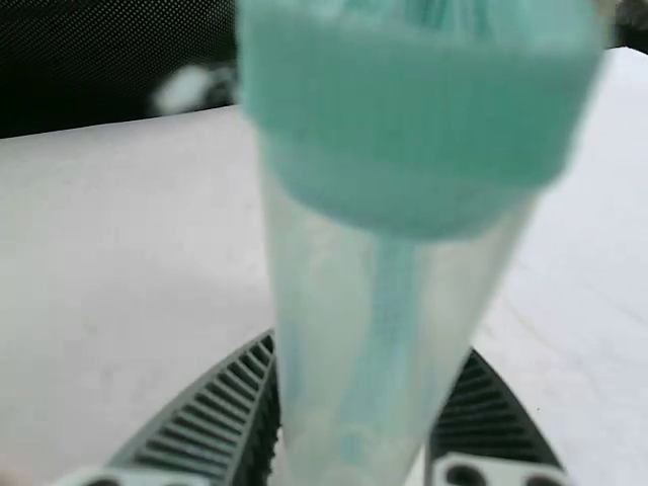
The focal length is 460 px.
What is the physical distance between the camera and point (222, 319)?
0.891 feet

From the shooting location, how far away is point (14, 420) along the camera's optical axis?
0.23 metres

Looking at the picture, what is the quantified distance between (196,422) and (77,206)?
29.8cm

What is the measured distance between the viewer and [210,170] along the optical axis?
1.215 ft

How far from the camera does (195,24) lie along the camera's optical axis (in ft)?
1.36

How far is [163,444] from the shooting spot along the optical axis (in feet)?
0.28

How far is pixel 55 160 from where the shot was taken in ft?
1.24

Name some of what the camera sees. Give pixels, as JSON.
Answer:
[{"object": "pouch", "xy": [404, 120]}]

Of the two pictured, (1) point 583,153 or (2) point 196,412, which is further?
(1) point 583,153

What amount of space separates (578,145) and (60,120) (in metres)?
0.47

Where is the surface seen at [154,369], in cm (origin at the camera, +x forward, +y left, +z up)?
(24.9, 9.2, -6.7)

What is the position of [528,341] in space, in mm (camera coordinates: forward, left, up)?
(264, -117, -55)

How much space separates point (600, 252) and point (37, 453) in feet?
1.16

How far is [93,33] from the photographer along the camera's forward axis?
393mm

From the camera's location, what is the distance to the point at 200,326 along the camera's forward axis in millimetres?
268

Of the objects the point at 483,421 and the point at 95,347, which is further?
the point at 95,347

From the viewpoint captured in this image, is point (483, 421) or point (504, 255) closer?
point (483, 421)

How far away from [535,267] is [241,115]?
0.28 metres
